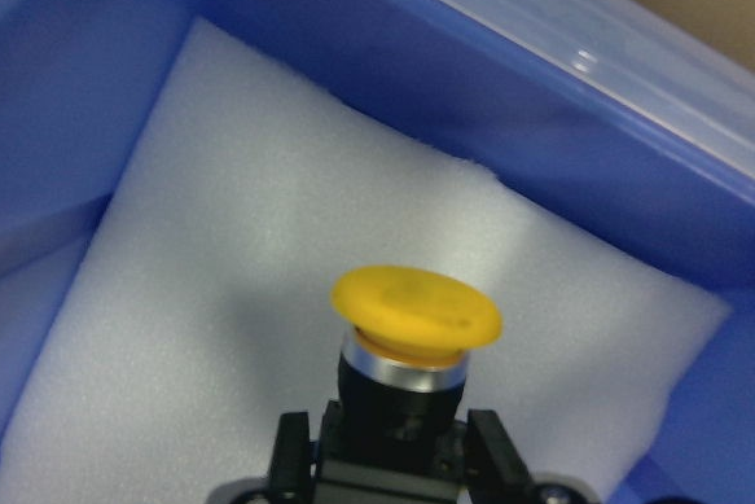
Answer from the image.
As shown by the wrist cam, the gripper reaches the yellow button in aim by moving up.
